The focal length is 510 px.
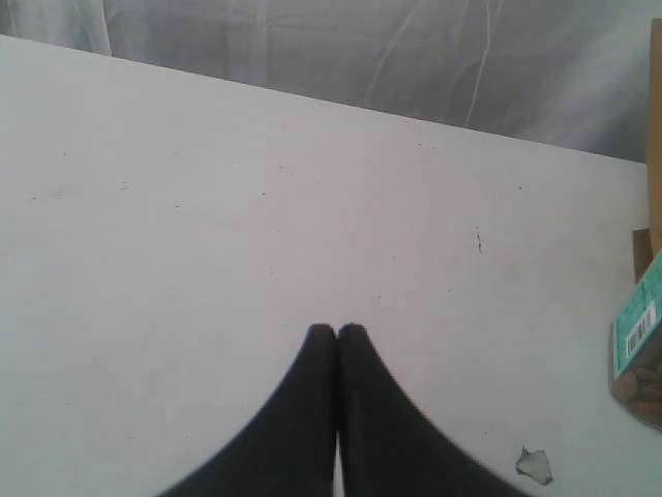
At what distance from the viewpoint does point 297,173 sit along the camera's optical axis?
527mm

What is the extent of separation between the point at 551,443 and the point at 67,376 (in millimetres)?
289

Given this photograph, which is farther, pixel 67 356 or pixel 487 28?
pixel 487 28

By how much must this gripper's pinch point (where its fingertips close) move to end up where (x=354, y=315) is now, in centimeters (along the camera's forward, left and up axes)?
(25.2, -1.6, -3.4)

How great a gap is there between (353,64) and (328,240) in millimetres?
402

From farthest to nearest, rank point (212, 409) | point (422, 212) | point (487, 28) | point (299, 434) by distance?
point (487, 28) → point (422, 212) → point (212, 409) → point (299, 434)

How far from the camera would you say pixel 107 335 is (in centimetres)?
32.9

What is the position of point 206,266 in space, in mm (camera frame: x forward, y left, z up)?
(393, 95, -32)

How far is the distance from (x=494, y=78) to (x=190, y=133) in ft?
1.43

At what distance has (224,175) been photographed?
50.5 centimetres

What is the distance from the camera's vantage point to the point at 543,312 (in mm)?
402

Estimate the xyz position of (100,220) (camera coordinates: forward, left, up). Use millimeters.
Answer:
(423, 189, 4)

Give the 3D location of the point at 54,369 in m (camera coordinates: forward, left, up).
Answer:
(0.304, 0.163, -0.085)

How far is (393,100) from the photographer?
0.77m

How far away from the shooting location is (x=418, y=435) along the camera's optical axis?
0.07 m

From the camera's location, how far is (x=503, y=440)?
0.997 ft

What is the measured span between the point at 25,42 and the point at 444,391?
729 millimetres

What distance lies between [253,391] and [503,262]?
0.824 feet

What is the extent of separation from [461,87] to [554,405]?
0.53 m

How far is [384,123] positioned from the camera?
2.151 feet

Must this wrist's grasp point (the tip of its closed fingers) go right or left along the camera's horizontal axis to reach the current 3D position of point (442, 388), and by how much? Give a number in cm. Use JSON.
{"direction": "right", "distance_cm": 7.0}

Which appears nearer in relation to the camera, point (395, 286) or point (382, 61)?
point (395, 286)

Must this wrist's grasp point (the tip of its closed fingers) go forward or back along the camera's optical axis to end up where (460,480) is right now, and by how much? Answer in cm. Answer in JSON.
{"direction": "back", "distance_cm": 5.8}

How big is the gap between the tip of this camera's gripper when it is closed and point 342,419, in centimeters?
3.0

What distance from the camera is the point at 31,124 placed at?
1.755ft

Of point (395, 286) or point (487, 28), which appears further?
point (487, 28)

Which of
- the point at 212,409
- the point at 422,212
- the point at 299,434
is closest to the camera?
the point at 299,434
